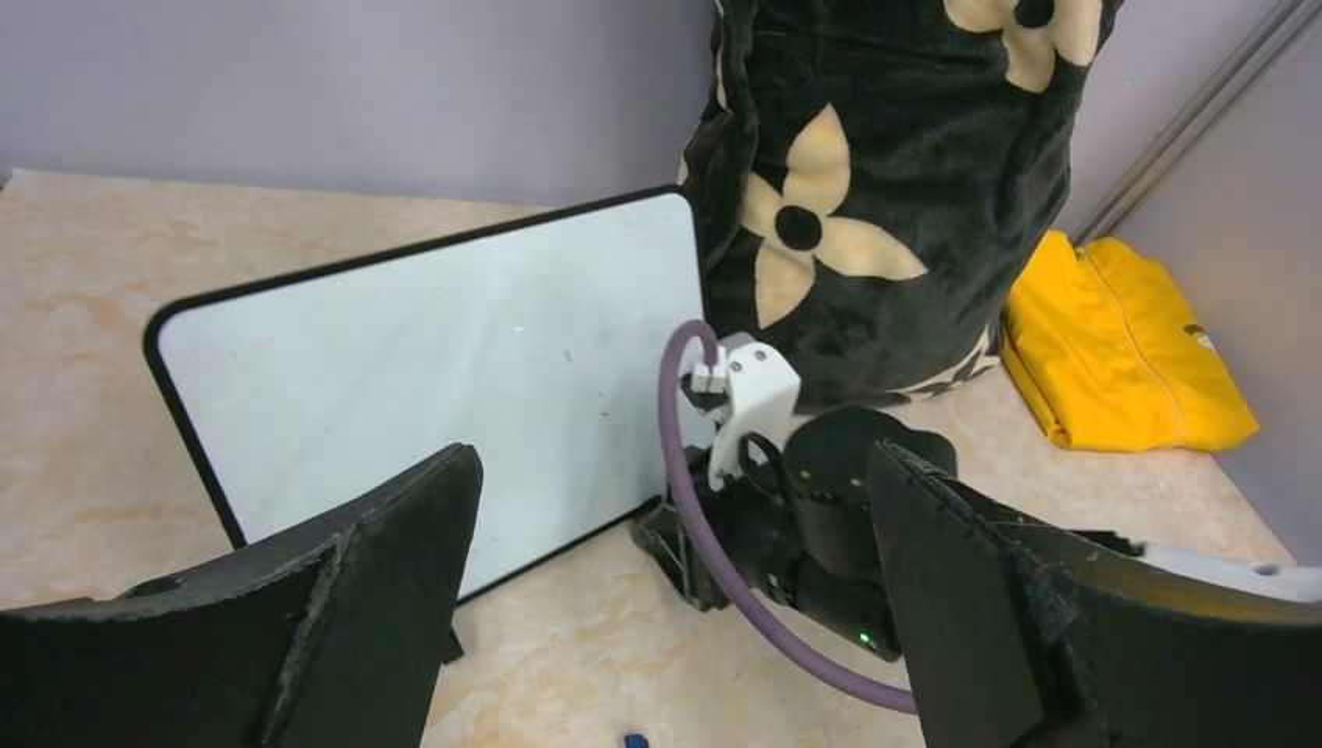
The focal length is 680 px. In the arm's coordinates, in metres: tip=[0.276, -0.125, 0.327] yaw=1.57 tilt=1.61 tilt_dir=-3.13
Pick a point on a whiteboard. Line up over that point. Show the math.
Whiteboard: at (474, 338)
Spot straight below the gripper: below the picture
Offset right in the picture ≈ -0.072 m
Offset up in the picture ≈ 0.173 m
Picture right, in the arm's axes = (cos(yaw), sin(yaw)) = (cos(1.57), sin(1.57)) = (0.001, 1.000)
Picture up, in the arm's axes = (-sin(yaw), cos(yaw)) = (-1.000, 0.001)
Move = offset right · picture right + offset up · picture up = -0.072 · (0.001, 1.000) + 0.173 · (-1.000, 0.001) = (-0.173, -0.072) m
Target = tip + move = (0.276, -0.125) + (-0.173, -0.072) = (0.103, -0.197) m
Distance to move = √((-0.173)² + (-0.072)²) = 0.187 m
Lined up to begin with (within 0.02 m)? 0.187 ≥ 0.02, so no
